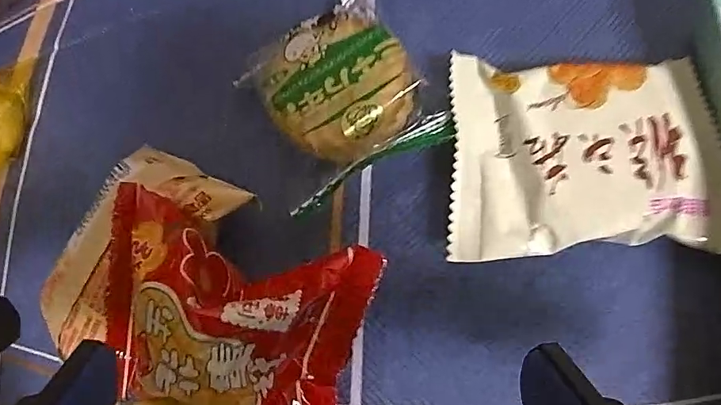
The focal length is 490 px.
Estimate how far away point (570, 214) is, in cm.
12.0
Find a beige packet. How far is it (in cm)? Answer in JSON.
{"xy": [85, 273], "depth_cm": 14.5}
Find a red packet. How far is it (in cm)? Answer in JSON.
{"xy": [227, 348], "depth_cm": 11.5}
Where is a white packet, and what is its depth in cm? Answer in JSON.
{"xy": [584, 161], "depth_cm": 12.0}
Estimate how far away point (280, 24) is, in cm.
19.5
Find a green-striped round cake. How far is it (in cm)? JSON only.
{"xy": [347, 92], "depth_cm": 14.8}
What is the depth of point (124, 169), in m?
0.158
